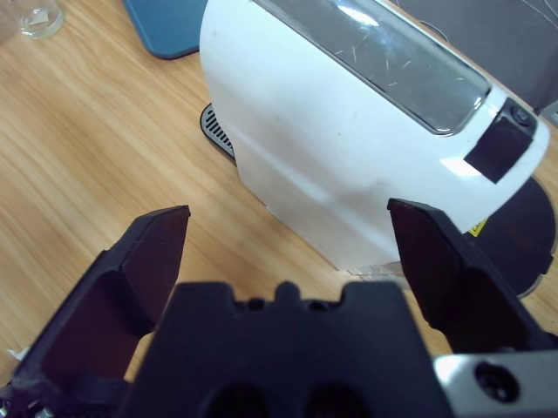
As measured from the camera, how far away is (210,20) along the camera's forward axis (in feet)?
0.474

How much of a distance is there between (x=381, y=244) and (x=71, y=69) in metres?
0.467

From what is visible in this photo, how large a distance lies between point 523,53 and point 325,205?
2208mm

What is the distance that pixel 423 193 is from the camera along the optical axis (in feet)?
0.439

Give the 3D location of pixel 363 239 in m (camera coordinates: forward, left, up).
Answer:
(0.197, -0.059, -0.014)

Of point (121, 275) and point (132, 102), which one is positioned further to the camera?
point (132, 102)

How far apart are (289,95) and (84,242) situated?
30.2cm

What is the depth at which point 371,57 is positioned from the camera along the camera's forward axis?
128 mm

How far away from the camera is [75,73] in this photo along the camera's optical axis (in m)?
0.354

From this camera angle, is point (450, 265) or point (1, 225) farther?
point (1, 225)

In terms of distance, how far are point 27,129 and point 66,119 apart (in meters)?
0.052

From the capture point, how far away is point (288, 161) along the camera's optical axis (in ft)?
0.619

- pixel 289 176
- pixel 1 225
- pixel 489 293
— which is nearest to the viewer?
pixel 489 293

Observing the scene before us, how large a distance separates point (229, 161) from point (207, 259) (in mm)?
131

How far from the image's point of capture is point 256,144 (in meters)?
0.205

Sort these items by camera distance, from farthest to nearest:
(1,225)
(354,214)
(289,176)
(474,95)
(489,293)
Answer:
(1,225), (289,176), (354,214), (474,95), (489,293)

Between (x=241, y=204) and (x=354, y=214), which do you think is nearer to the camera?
(x=354, y=214)

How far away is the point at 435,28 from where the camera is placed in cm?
149.8

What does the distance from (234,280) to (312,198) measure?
0.520ft

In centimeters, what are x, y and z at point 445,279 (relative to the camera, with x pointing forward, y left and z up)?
(7.9, -4.9, -1.8)

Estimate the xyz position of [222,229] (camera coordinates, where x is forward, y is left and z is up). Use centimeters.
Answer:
(32.1, 7.8, -1.1)

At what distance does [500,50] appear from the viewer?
1.508 meters

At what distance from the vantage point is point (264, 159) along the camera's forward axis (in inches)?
8.54
